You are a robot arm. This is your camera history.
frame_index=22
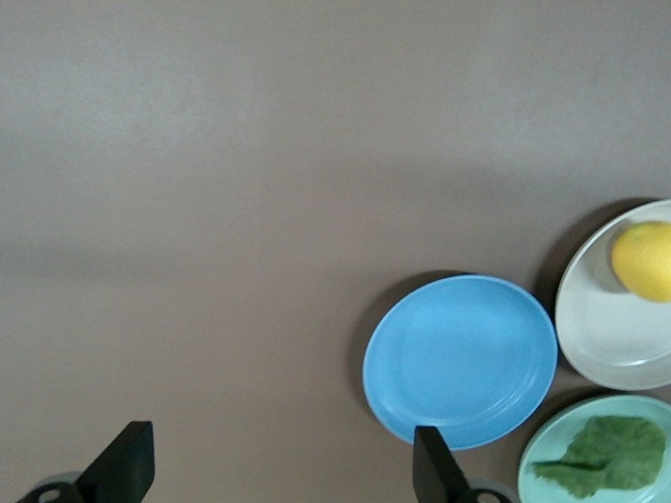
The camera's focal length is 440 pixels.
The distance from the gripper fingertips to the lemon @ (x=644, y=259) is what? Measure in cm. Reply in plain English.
From the fingertips, the distance to the lemon @ (x=644, y=259) comes to 38.3 cm.
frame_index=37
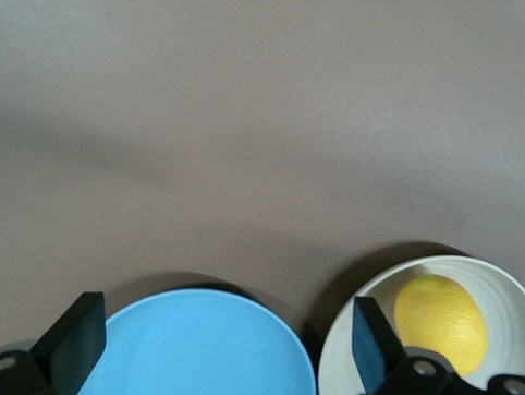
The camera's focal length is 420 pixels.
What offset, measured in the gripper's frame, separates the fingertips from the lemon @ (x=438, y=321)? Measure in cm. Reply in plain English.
To bring the fingertips to the lemon @ (x=438, y=321), the gripper must move 14.1 cm to the right, 6.8 cm down and 13.2 cm forward.
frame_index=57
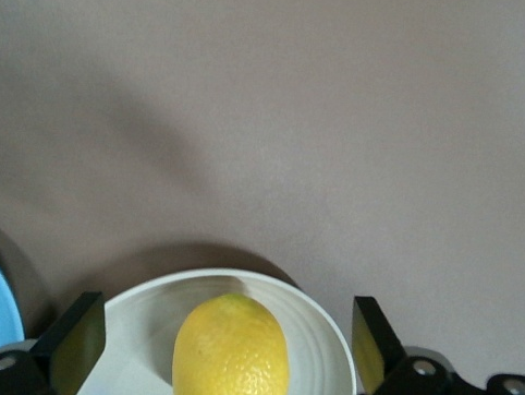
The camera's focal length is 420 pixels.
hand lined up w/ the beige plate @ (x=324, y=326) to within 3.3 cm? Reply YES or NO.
NO
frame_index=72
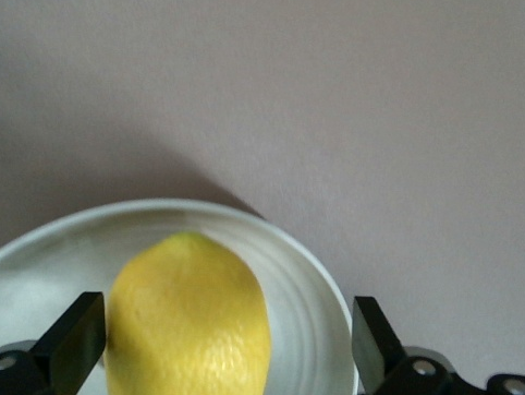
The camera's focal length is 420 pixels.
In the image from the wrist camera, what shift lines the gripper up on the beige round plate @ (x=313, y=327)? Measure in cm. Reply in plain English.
In the plane perpendicular to the gripper's axis, the tool must move to align with the beige round plate @ (x=313, y=327) by 3.8 cm to the right and 2.4 cm down.
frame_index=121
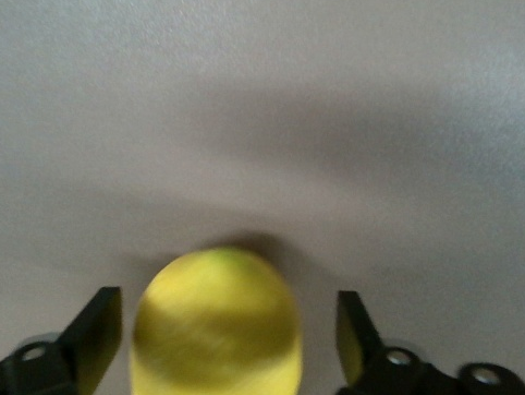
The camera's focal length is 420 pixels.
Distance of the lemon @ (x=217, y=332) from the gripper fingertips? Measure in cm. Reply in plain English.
The lemon @ (x=217, y=332) lies roughly 3.2 cm from the fingertips.
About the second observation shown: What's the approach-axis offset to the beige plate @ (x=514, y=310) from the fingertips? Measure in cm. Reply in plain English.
Only counting the approach direction, the beige plate @ (x=514, y=310) is forward of the fingertip plane by 18.3 cm.
